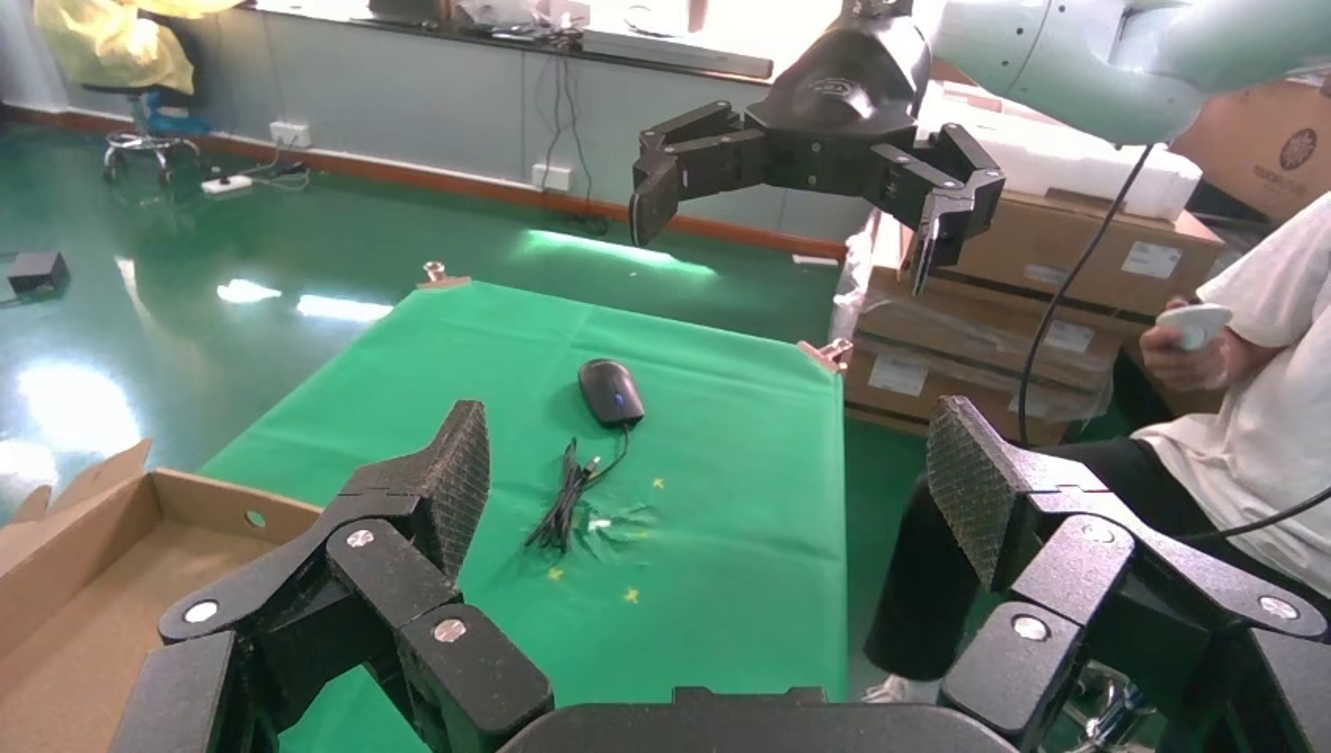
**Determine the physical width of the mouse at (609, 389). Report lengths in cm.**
I'd say 5.8 centimeters.

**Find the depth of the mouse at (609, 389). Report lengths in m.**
It's roughly 0.753 meters from the lens.

